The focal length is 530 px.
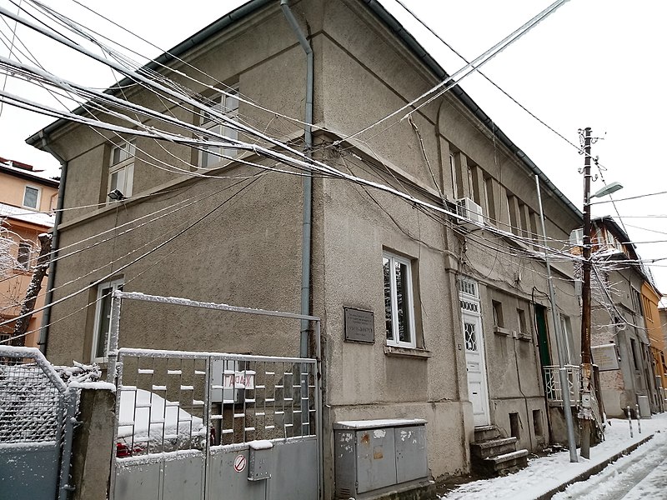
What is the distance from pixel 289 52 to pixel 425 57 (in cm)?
265

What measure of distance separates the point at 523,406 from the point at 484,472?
3.82 metres

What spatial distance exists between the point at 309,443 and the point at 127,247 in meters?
5.72

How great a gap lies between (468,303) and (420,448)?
4.29 metres

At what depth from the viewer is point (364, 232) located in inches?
319

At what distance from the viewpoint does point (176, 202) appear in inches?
372

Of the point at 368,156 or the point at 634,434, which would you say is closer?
the point at 368,156

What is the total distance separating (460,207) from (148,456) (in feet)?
26.7

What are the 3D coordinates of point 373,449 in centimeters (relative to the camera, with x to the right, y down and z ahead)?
(50, 247, 654)

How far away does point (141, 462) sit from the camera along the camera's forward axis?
15.3 feet

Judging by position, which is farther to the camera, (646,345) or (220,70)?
(646,345)

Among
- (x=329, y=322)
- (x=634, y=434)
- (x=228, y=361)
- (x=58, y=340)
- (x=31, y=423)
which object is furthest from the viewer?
(x=634, y=434)

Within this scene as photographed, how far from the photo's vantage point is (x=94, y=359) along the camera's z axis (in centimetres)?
1008

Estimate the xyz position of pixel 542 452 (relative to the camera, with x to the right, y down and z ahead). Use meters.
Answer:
(5.00, 4.86, 12.65)

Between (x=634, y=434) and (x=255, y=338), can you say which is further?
(x=634, y=434)

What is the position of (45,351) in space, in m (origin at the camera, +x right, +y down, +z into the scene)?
(-6.03, 2.12, 11.05)

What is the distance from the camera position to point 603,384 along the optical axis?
85.3 ft

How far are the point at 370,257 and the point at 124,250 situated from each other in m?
5.00

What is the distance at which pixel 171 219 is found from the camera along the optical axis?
30.9 ft

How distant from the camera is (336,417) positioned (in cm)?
666

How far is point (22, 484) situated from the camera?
398cm

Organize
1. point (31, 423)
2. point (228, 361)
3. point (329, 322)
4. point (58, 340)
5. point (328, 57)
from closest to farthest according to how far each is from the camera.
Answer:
1. point (31, 423)
2. point (228, 361)
3. point (329, 322)
4. point (328, 57)
5. point (58, 340)

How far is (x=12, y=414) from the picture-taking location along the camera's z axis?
161 inches
